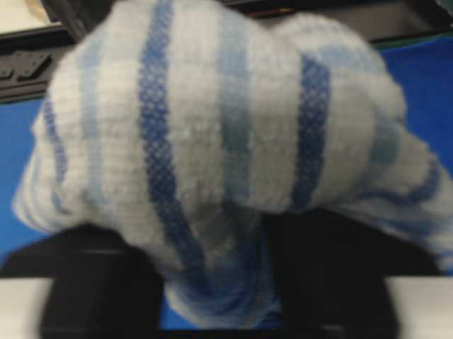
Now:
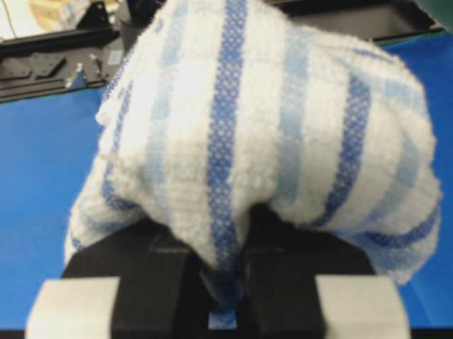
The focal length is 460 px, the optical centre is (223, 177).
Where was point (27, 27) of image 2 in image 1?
[18, 15]
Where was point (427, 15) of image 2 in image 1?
[447, 12]
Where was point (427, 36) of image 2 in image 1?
[449, 35]
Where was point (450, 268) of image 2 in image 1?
out of view
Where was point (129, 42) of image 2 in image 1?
hidden
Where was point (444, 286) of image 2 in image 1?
out of view
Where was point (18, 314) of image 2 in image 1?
out of view
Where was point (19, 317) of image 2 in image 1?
out of view
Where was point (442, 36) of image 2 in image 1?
out of view
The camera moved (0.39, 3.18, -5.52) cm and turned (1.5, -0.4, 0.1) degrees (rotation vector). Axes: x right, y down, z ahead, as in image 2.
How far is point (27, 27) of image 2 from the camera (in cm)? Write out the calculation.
In image 1: (18, 15)
Lens distortion: small
With the camera's turn undone = (18, 15) rotated by (-1.5, 0.4, -0.1) degrees = (23, 29)
Disparity in x = 23 - 27 = -4 px, too small to triangulate
Depth: about 269.8 cm
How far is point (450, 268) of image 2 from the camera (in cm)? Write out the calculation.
In image 1: out of view, so can't triangulate
Depth: about 40.7 cm
